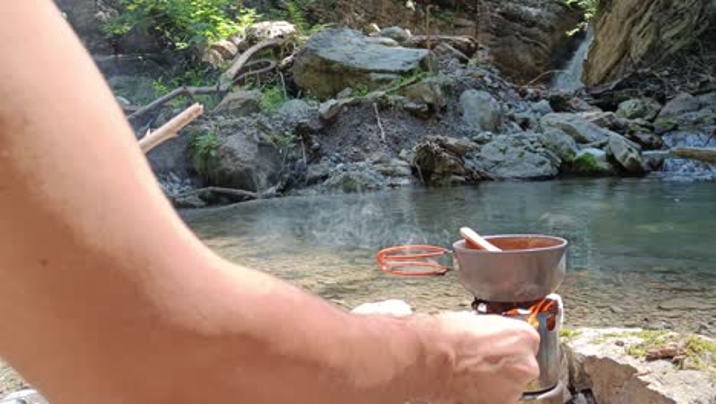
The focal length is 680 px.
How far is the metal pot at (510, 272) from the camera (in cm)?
123.0
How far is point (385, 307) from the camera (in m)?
1.318
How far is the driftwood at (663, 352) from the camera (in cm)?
167.8
